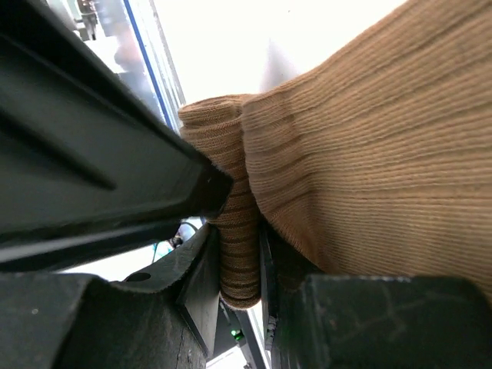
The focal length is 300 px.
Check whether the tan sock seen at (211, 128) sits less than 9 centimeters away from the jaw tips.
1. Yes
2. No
1
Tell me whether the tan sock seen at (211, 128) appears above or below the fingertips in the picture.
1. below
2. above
2
